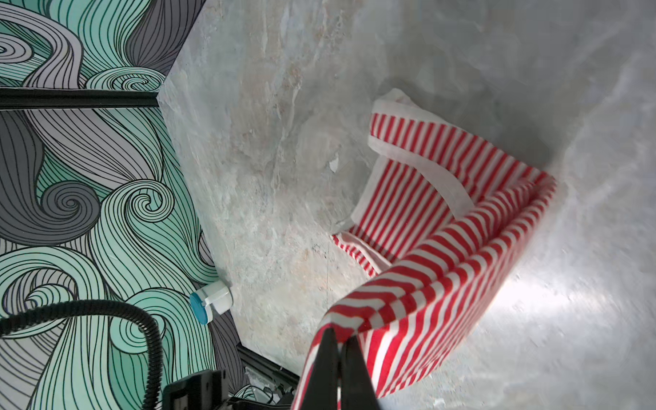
> camera distance: pixel (401, 72) less than pixel (228, 203)? Write 1 for yes and 0 for no.
1
> What depth does the camera see pixel (218, 326) at? Roughly is fine.
Approx. 770 mm.
> From the camera, how far is pixel (606, 83)? Roughly is fine.
Approx. 150 mm.
> Tell me if pixel (438, 210) is nearer to the camera than 200 mm. Write 1 for yes and 0 for no.
0
> What depth would a depth sensor at the camera report for pixel (501, 135)? Roughly is fine.
Approx. 195 mm.
